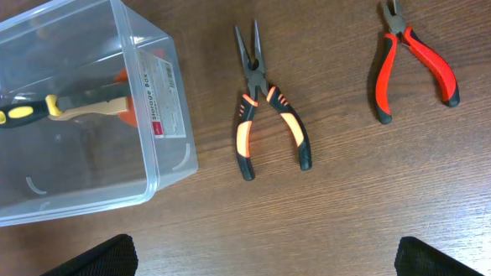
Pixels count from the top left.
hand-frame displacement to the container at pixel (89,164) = left by 237 mm, then down by 96 mm, then forward by 248 mm
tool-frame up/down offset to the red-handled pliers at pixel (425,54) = up by 49 mm
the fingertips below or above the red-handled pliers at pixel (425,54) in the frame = below
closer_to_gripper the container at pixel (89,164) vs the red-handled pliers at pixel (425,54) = red-handled pliers
